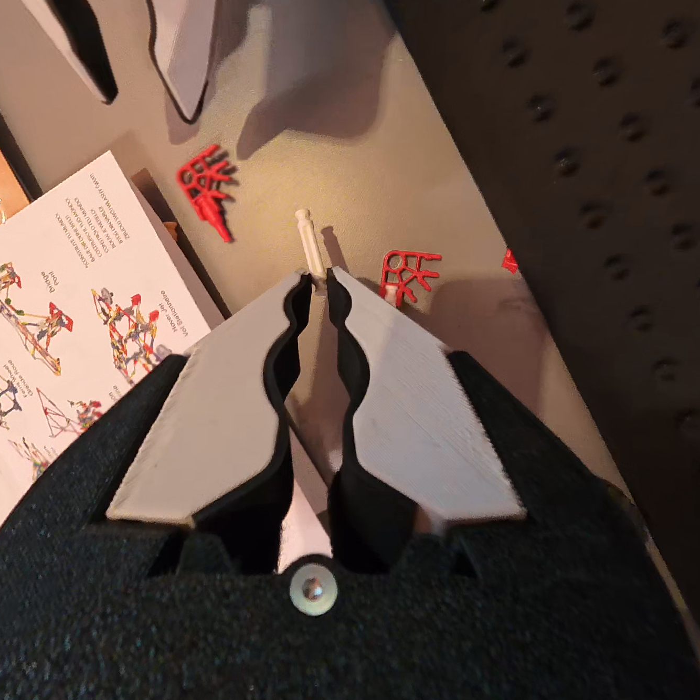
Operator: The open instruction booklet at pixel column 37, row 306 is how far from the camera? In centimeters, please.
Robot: About 17.5 cm.
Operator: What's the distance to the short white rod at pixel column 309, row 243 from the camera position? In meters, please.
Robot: About 0.147 m.
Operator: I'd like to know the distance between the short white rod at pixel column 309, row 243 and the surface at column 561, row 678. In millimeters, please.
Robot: About 127 mm.
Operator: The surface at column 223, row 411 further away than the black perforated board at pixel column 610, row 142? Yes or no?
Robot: No.
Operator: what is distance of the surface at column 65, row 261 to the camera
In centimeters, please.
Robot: About 17.0 cm.
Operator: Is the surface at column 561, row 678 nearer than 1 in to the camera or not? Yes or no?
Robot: No.
